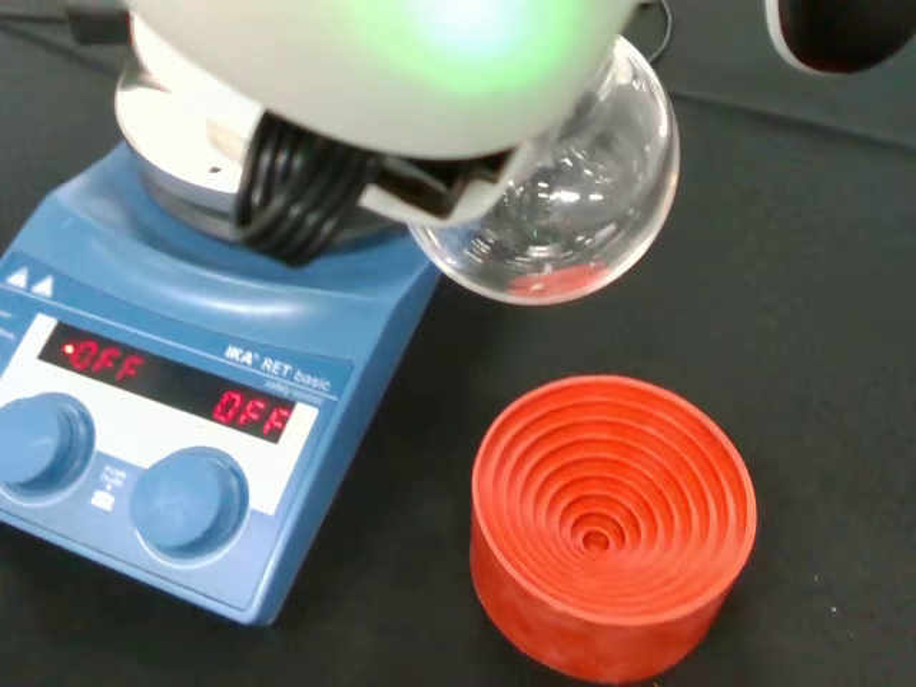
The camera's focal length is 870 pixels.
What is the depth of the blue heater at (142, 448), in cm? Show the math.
Actual size ≈ 12.7 cm
Edge pixels: (95, 560), (228, 246)
Size in pixels = √((228 − 95)² + (560 − 246)²) = 341 px
Distance from the camera = focal length × actual size ÷ size in pixels = 870 × 12.7 ÷ 341 = 32.4 cm
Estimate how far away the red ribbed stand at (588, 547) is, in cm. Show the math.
Actual size ≈ 10.6 cm
Edge pixels: (528, 654), (675, 394)
Size in pixels = √((675 − 528)² + (654 − 394)²) = 299 px
Distance from the camera = focal length × actual size ÷ size in pixels = 870 × 10.6 ÷ 299 = 30.8 cm
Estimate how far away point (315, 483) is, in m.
0.305
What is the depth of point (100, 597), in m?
0.323
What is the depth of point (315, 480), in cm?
30.4
